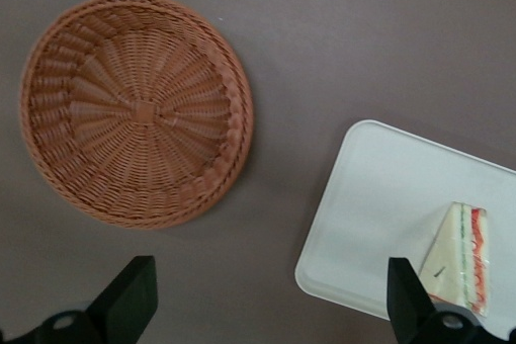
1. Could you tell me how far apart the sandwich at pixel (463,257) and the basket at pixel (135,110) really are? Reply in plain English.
47.2 cm or so.
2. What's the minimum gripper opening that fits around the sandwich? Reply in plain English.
It measures about 7.8 cm.
